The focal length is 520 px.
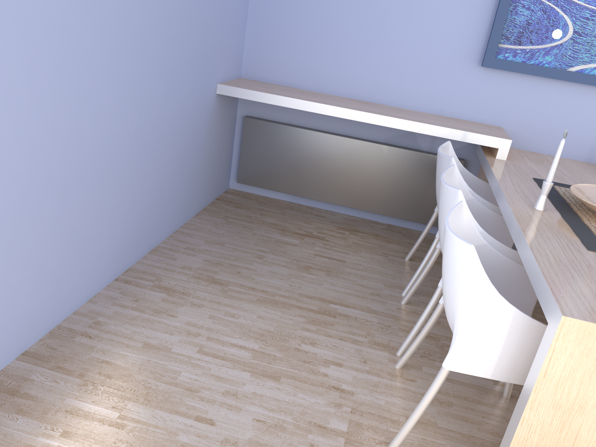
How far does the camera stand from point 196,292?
2.54 metres

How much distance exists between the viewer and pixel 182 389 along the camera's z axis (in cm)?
190

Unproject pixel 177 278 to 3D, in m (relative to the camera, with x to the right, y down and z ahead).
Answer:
(-0.61, 0.28, 2.63)

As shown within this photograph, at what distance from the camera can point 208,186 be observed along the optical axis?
11.6 feet

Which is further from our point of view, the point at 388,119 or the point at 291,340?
the point at 388,119

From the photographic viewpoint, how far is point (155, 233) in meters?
2.88

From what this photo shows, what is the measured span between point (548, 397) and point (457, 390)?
2.43 feet

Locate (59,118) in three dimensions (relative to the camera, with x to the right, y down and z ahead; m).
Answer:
(-0.86, -0.38, 1.85)

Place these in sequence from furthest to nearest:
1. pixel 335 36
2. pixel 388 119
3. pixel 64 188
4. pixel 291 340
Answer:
1. pixel 335 36
2. pixel 388 119
3. pixel 291 340
4. pixel 64 188

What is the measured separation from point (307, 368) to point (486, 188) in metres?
1.58

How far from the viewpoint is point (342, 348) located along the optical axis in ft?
7.51

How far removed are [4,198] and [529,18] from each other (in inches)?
117

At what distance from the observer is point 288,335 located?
232 cm

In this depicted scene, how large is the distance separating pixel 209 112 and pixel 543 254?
222cm

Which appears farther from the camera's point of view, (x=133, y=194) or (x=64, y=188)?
(x=133, y=194)

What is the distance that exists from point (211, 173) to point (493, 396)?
88.8 inches

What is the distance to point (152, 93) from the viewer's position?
8.14ft

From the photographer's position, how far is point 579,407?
142 centimetres

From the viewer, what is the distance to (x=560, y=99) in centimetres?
328

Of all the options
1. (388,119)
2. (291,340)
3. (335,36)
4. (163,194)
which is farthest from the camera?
(335,36)

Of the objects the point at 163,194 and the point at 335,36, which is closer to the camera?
the point at 163,194

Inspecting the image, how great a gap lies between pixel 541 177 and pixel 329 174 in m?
1.44

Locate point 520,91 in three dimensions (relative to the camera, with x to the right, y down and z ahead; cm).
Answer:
(143, -85, 332)
